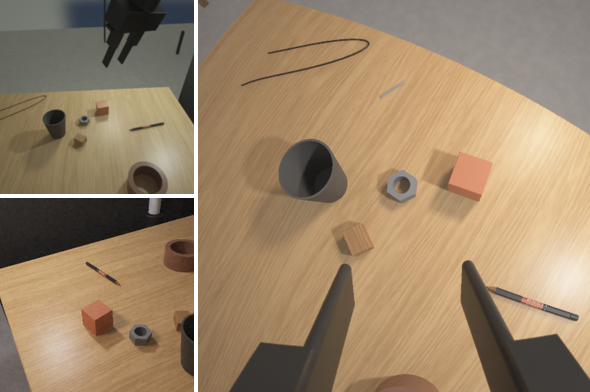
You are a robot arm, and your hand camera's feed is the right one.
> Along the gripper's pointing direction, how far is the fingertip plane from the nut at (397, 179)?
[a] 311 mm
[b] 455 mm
[a]
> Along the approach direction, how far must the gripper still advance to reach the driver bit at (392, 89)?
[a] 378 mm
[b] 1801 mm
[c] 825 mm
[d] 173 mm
[a]
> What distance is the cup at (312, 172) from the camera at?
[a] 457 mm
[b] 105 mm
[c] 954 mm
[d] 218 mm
[a]
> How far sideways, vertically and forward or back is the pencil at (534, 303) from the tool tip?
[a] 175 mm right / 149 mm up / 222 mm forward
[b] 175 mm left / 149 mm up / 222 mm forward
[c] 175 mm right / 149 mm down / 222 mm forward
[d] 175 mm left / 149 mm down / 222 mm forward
[c]
